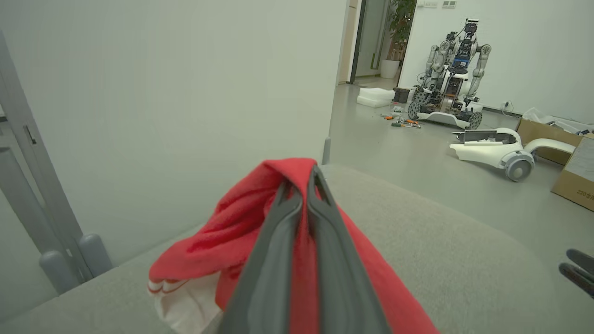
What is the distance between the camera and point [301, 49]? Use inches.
Roughly 31.0 in from the viewpoint.
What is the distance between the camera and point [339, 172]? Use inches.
Roughly 24.8 in from the viewpoint.
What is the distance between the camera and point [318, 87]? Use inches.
Roughly 36.7 in from the viewpoint.
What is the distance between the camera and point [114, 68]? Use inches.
Roughly 16.9 in from the viewpoint.
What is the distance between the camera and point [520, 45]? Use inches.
Roughly 90.0 in from the viewpoint.
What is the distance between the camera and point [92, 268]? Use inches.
Roughly 20.0 in from the viewpoint.
